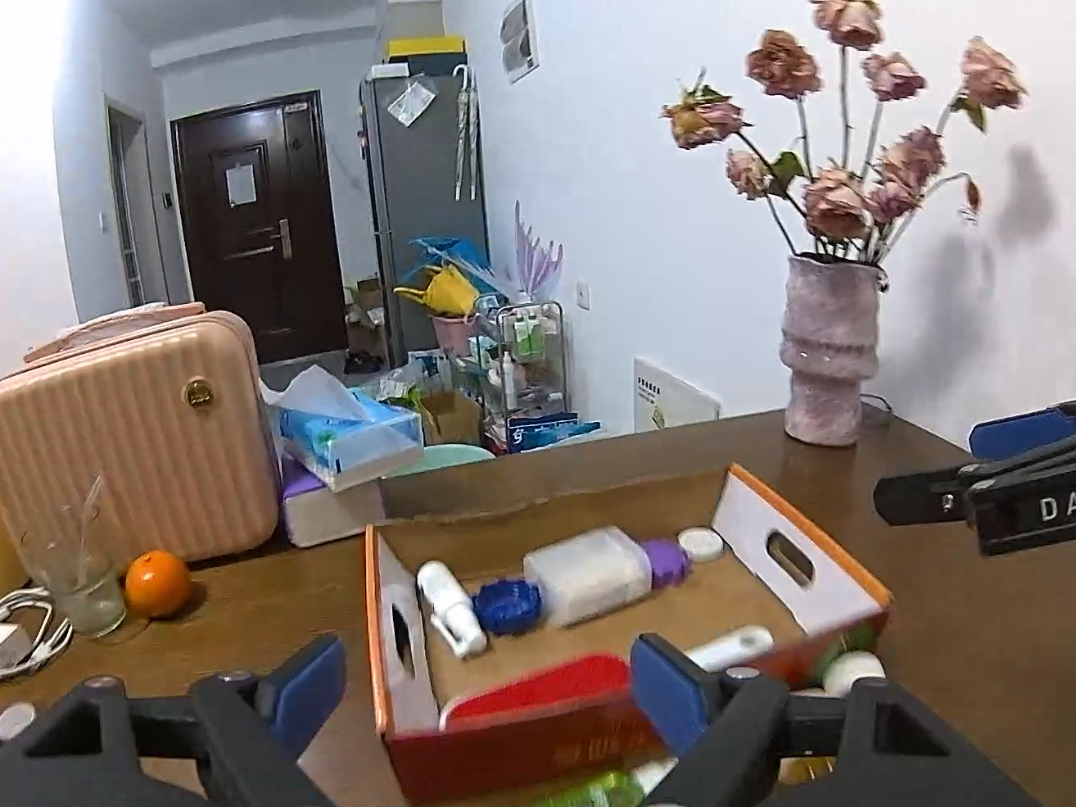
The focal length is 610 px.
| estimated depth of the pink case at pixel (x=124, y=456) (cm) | 50 |
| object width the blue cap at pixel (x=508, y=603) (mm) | 53 |
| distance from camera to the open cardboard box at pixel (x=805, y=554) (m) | 0.43 |
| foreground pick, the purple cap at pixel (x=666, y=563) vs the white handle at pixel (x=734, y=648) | white handle |
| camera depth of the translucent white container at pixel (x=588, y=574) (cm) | 46 |
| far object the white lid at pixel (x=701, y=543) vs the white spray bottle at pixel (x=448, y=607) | white lid |
